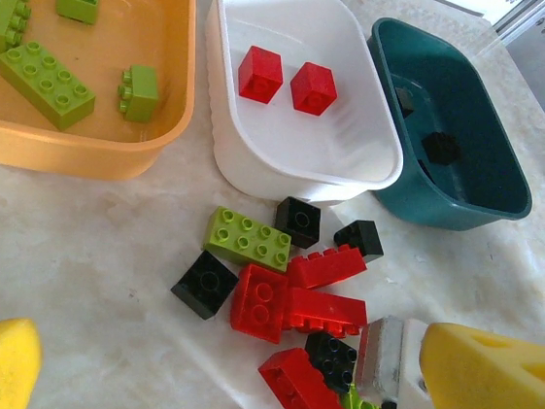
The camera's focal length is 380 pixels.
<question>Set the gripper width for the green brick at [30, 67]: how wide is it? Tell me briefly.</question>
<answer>36 millimeters</answer>
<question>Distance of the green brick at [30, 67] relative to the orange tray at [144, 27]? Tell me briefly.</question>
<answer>I'd say 129 millimeters.</answer>
